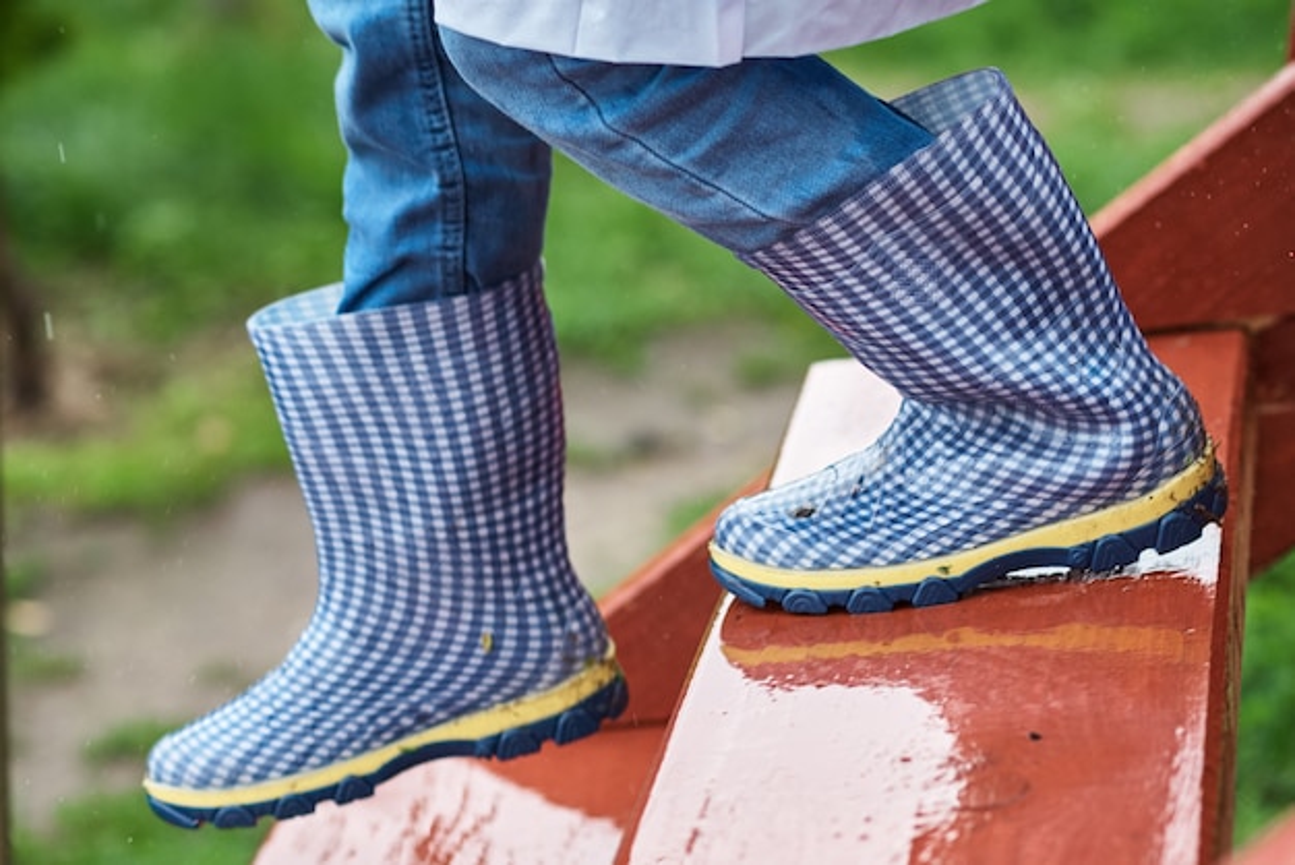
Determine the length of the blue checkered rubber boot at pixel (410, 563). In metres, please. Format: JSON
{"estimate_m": 0.23}
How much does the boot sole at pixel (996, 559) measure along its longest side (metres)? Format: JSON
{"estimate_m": 0.19}
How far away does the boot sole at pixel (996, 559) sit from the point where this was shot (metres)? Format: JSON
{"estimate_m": 1.17}
